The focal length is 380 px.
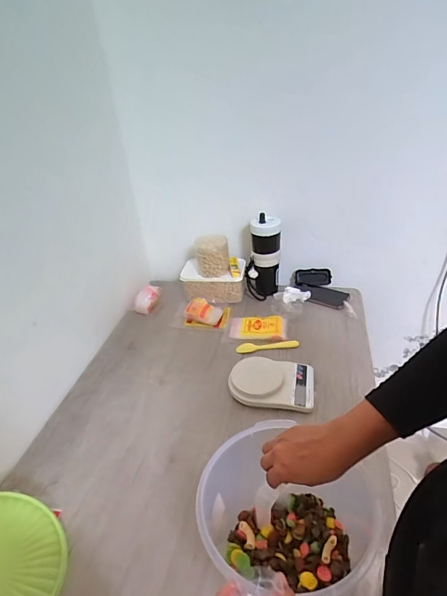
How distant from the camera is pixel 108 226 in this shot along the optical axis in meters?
1.155

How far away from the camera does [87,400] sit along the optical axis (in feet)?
2.774

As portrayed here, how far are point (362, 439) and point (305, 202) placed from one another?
2.552 feet

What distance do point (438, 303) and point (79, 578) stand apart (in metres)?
1.214

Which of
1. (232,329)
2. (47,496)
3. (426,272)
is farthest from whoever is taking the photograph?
(426,272)

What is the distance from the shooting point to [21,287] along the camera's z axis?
120.6 cm

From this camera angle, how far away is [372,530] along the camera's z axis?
1.754ft

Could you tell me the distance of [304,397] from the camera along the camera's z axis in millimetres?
796

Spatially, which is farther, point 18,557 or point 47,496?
point 47,496

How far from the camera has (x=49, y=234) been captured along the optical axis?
114.9cm

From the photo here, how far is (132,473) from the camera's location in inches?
27.24

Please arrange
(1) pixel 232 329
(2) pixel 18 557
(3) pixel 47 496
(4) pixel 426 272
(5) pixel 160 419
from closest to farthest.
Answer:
(2) pixel 18 557 < (3) pixel 47 496 < (5) pixel 160 419 < (1) pixel 232 329 < (4) pixel 426 272

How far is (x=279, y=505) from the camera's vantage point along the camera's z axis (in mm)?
579

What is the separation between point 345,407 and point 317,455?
1.137 ft

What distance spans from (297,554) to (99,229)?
98.0 centimetres

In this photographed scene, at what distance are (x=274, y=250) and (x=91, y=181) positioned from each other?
54.3cm

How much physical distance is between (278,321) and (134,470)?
20.39 inches

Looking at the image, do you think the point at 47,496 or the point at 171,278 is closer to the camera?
the point at 47,496

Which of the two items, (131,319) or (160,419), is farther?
(131,319)

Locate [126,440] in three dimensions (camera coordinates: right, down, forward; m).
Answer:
(-0.189, 0.277, 0.736)

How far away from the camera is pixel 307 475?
0.460 meters

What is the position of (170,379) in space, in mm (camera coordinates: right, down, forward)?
(-123, 189, 875)

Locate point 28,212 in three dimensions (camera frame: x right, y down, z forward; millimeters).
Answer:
(-566, -249, 1092)
